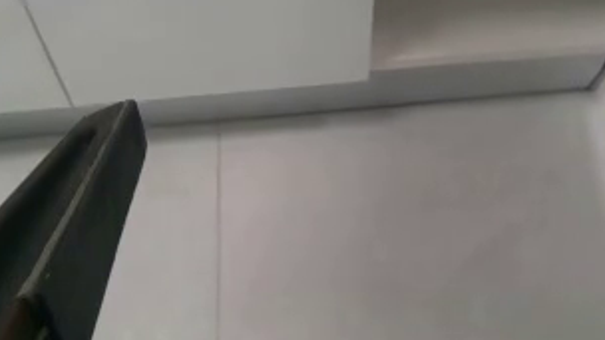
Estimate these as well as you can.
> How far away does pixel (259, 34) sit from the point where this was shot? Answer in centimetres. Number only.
77
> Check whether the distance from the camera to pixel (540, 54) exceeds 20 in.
yes
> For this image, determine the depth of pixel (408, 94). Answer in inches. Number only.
37
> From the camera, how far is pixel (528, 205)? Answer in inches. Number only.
34
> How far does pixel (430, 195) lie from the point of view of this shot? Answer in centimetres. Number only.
87
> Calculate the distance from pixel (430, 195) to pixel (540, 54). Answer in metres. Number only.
0.24
